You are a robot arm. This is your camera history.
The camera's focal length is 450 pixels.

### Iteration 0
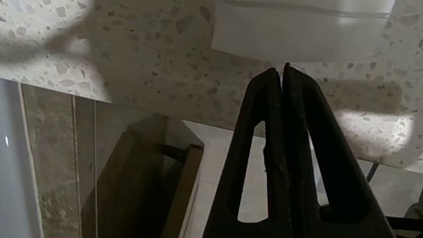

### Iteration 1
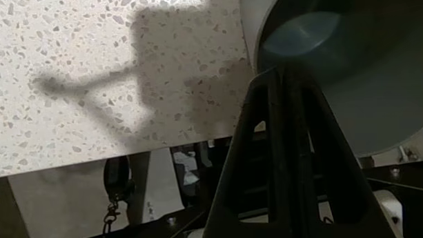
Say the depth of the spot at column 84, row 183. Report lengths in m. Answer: 1.276m
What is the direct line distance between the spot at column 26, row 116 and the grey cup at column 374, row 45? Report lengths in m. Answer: 0.199m
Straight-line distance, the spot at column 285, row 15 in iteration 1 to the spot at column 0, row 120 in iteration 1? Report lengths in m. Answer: 0.176m
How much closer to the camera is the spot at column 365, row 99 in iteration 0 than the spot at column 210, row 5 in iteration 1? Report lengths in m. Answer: 0.092m
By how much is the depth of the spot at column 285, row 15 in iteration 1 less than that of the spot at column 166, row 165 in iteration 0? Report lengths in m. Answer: 1.147m
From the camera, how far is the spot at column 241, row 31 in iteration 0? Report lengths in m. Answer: 0.116m
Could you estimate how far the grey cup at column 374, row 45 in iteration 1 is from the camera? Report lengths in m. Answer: 0.208m
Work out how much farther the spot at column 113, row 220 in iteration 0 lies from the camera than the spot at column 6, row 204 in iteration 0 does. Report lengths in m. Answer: 0.249m
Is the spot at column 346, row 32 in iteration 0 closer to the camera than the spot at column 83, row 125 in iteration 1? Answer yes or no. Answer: yes
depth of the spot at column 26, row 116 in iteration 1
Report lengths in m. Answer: 0.271m
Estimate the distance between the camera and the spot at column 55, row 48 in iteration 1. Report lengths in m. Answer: 0.257m
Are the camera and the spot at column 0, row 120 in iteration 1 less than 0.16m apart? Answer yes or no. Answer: no
